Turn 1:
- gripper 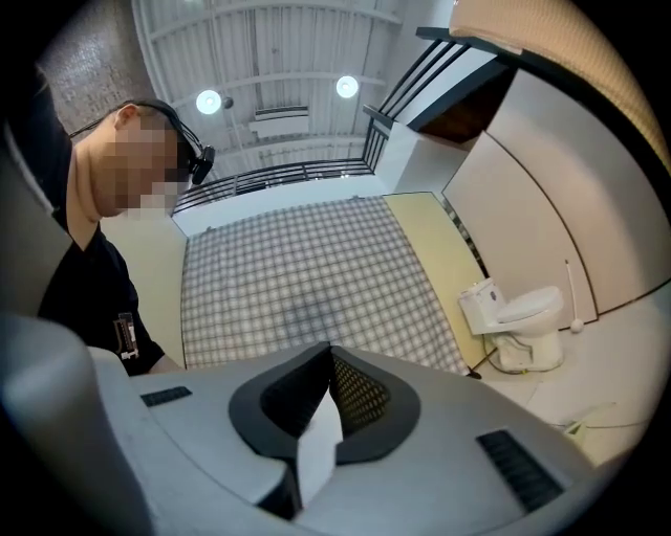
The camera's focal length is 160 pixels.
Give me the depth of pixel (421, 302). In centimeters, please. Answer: 105.9cm
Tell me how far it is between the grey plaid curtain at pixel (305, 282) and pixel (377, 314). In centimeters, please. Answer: 53.2cm
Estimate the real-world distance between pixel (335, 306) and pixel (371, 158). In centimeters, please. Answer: 331.0cm
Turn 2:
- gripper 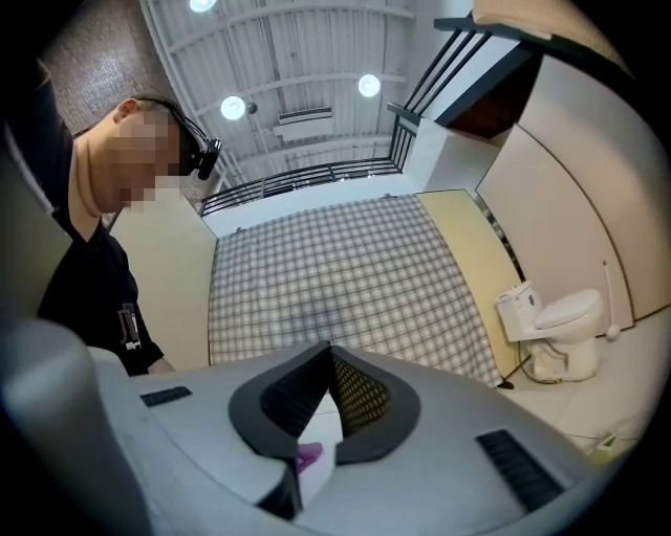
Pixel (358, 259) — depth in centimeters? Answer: 109.4cm
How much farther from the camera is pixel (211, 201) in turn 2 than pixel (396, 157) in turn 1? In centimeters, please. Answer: 74.4cm
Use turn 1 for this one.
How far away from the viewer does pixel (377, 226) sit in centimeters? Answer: 132.8cm
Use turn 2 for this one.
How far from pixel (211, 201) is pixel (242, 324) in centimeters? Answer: 336.5cm
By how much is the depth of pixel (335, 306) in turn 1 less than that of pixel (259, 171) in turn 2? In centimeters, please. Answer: 323.6cm
